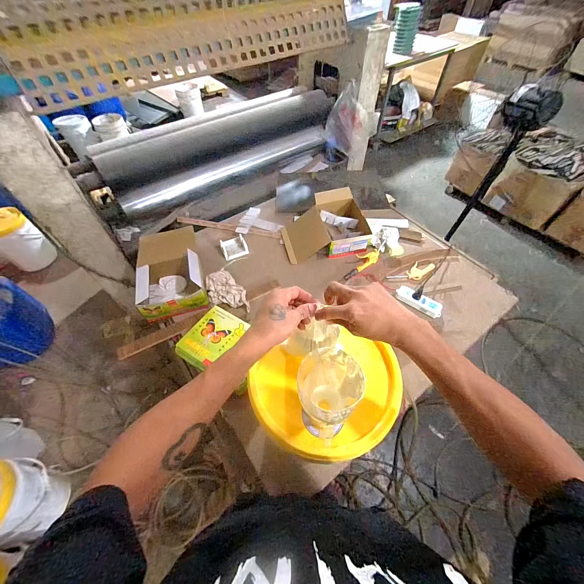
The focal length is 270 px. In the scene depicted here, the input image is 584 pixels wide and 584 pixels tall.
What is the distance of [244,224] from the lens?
1350mm

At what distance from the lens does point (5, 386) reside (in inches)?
60.09

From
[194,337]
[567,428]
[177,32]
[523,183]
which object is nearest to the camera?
[194,337]

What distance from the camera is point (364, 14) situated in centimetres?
138.7

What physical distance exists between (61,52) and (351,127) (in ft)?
4.691

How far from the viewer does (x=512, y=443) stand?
306mm

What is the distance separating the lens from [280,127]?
1674mm

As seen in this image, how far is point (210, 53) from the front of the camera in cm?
114.3

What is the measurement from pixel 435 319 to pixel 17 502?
1.742 metres

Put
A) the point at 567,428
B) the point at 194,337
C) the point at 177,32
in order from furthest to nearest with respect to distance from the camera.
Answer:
the point at 567,428
the point at 177,32
the point at 194,337

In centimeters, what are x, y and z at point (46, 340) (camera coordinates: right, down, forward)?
(-159.7, 31.3, 173.7)

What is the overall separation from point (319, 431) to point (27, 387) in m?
2.045

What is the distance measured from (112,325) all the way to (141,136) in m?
1.169

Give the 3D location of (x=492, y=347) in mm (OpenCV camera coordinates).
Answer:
(1333, 368, 1777)

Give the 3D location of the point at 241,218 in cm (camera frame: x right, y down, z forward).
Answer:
(-26.3, -37.9, 138.3)

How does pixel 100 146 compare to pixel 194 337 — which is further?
pixel 100 146

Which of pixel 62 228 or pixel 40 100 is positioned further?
pixel 62 228

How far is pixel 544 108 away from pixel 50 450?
9.449 feet

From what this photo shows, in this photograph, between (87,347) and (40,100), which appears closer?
(40,100)

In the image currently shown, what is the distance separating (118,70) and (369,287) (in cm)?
127.7

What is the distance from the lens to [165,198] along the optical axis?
149.5 cm

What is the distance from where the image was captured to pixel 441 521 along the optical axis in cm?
123.0

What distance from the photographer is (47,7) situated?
0.875 meters
